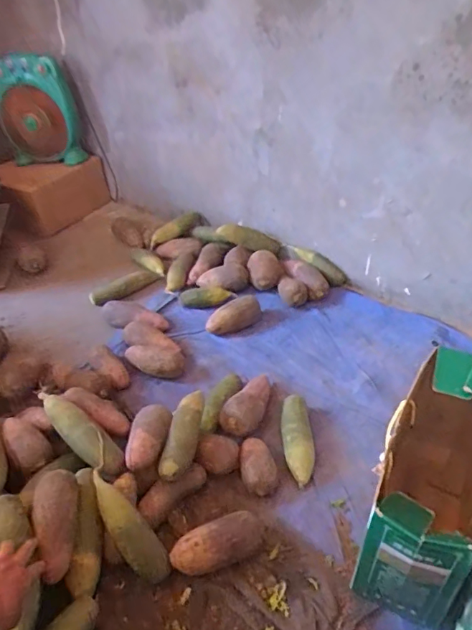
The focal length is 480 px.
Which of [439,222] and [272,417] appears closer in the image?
[272,417]

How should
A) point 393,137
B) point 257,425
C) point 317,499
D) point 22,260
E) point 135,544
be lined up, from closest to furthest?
point 135,544, point 317,499, point 257,425, point 393,137, point 22,260

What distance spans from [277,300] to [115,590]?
31.11 inches

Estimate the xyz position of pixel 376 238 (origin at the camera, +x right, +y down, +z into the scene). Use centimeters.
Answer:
(37.1, -20.1, 127.4)

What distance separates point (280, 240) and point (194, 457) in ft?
2.48

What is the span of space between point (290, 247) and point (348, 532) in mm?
815

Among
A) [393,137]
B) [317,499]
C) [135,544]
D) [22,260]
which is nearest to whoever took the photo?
[135,544]

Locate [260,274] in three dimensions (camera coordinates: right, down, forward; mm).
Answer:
(68, -114, 1365)

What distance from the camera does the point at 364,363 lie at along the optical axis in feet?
3.82

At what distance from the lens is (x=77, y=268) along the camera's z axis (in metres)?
1.60

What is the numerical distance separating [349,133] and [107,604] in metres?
1.10

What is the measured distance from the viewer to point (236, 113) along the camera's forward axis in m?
1.31

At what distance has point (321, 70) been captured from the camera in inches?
44.13

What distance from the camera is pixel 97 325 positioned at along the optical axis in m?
1.22

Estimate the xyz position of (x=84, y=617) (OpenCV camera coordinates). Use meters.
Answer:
(-0.226, 0.450, 0.720)

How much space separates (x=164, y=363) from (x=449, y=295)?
29.24 inches

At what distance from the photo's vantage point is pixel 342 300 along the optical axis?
1.33 meters

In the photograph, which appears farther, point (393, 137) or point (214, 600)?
point (393, 137)

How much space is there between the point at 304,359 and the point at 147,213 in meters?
0.79

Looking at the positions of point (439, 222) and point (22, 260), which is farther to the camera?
point (22, 260)

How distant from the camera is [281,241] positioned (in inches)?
56.64

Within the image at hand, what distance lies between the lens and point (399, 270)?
1289 mm

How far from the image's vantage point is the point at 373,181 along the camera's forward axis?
3.867 feet
